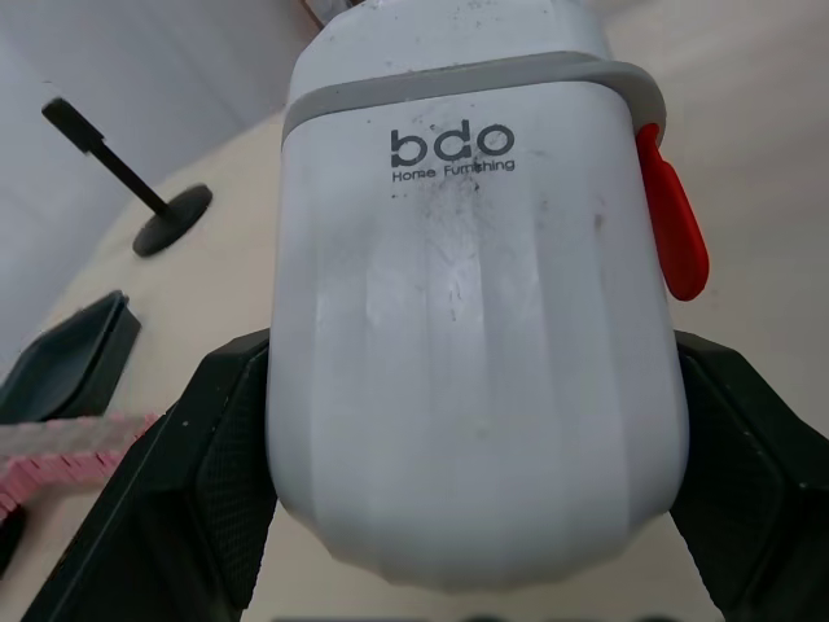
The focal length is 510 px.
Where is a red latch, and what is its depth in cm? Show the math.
Location: (674, 220)
Opposite edges: (646, 126), (695, 297)
Size in pixels = sqrt((695 - 646)^2 + (297 - 126)^2) = 178 px
Real size: about 3.2 cm
Distance from the camera = focal length * real size / size in pixels = 510 * 3.2 / 178 = 9.2 cm
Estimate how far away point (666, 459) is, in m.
0.07
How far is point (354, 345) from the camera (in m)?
0.07
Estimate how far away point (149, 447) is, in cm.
6.3
